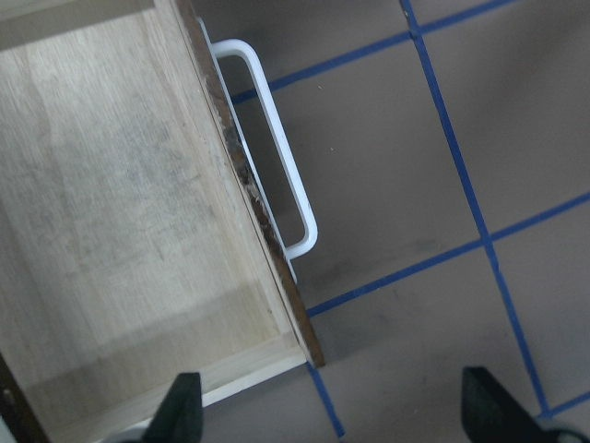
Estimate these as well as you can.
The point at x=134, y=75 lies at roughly 321mm from the camera.
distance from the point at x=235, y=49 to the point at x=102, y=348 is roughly 248mm
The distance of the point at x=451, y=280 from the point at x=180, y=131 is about 332mm.
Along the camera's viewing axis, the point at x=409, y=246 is 472mm out.
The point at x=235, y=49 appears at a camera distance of 300mm.
